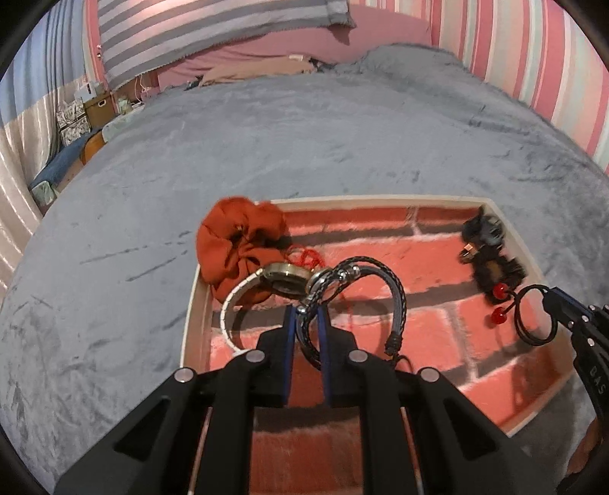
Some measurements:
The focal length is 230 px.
**How far does the camera sit from the point at (281, 66)?**
Around 1.050 m.

**How far does the camera sit from the brick-patterned tray seen at (192, 305)?**
Around 0.146 m.

**How far does the camera sit from the point at (485, 133)?**
Around 0.438 m.

**How far does the camera sit from the point at (219, 291)?**
Around 0.166 m.

**How far does the camera sit from the point at (119, 288)?**
Around 0.189 m.

